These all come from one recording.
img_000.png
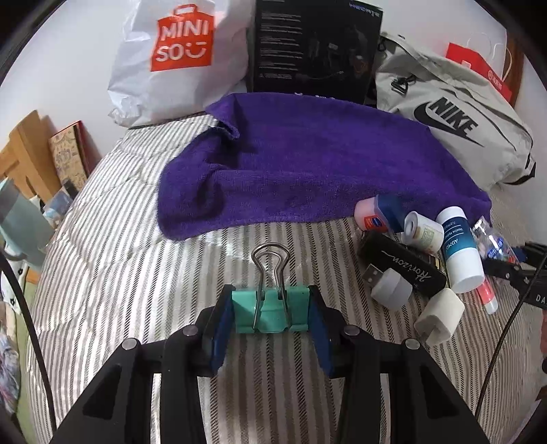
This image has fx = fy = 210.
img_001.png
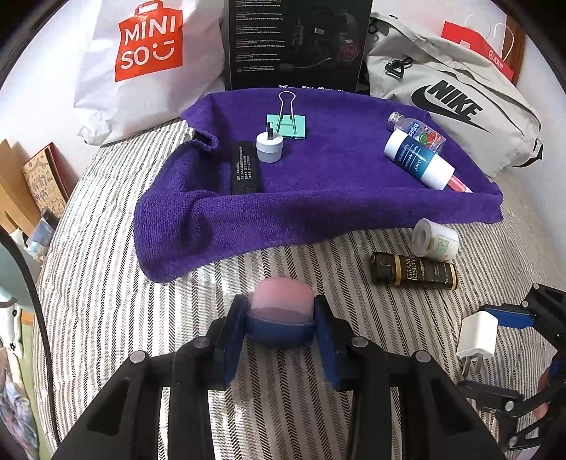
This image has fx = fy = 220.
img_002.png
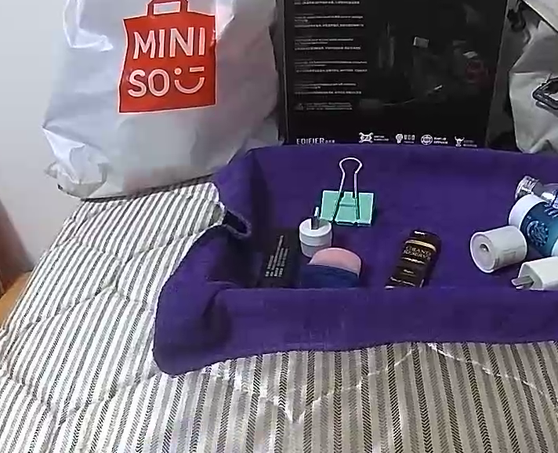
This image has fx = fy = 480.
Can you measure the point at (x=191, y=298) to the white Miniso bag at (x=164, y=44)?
About 23.3 cm
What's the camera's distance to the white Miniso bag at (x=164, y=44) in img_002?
About 38.4 cm
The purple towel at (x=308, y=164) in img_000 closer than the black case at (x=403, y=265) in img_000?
No
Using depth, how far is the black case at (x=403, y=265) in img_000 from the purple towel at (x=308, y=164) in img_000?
About 12.9 cm
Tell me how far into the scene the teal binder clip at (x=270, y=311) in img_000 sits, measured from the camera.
About 10.6 cm
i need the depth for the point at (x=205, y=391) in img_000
About 8.8 cm
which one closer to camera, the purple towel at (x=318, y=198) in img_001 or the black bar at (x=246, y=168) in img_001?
The purple towel
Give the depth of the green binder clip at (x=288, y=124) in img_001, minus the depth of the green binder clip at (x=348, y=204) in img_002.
-17.9 cm
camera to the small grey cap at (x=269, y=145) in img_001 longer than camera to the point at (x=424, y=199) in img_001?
Yes
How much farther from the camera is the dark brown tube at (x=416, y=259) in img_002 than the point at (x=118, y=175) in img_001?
13.3 cm
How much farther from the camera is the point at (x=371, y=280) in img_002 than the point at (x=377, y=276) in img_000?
19.8 cm
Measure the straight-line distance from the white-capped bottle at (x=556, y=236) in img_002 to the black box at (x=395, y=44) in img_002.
About 24.0 cm
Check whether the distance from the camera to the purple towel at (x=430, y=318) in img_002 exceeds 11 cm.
Yes
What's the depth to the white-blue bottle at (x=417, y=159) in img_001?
About 16.8 cm
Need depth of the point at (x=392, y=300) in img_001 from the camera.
About 12.7 cm
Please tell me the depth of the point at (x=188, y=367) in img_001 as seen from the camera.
About 6.2 cm
